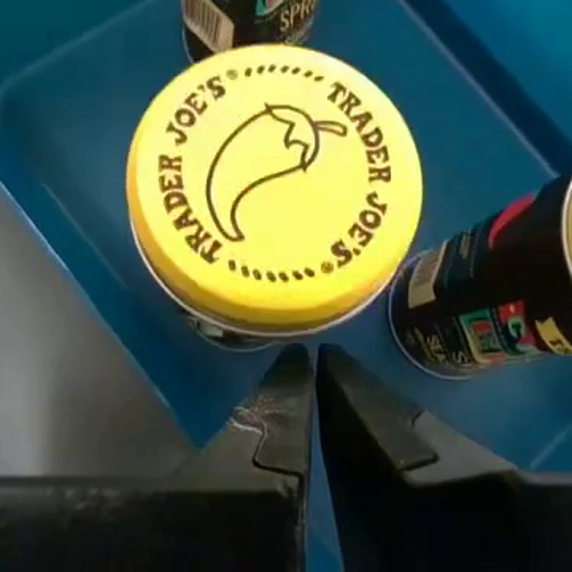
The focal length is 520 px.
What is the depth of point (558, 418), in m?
0.193
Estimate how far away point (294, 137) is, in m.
0.084
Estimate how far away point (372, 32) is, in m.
0.219
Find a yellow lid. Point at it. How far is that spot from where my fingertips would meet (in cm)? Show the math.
Where the fingertips would meet: at (325, 373), depth ≈ 10.9 cm
Yellow lid: at (275, 310), depth ≈ 7.9 cm
Forward = object depth - fingertip depth = 7.9 - 10.9 = -3.0 cm
Right of the fingertips ≈ -1.0 cm
Down from the fingertips ≈ -1.5 cm
Straight-line distance = √(forward² + right² + down²) = √((-3.0)² + (-1.0)² + (-1.5)²) = 3.5 cm
